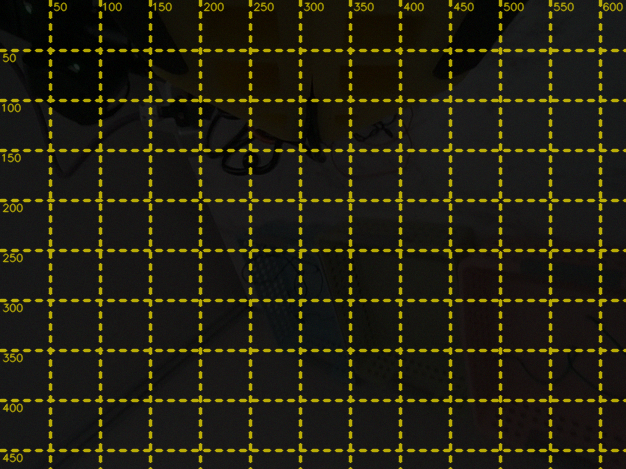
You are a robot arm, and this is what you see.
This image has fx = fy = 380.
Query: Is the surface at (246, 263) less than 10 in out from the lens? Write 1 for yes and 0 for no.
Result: 0
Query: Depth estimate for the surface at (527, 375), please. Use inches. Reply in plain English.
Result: Estimated at 20.9 in.
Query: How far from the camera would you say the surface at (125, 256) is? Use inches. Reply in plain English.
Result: It's roughly 32.5 in from the lens.
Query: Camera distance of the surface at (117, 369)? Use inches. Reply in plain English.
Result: 32.6 in, roughly.
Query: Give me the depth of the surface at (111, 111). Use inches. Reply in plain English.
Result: 14.7 in.
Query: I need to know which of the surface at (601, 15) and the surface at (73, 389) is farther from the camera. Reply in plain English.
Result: The surface at (73, 389) sits farther back.
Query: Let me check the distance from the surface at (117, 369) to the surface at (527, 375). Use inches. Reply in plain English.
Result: Straight line: 31.2 in.
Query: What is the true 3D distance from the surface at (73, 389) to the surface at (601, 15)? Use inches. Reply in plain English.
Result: Straight line: 38.9 in.
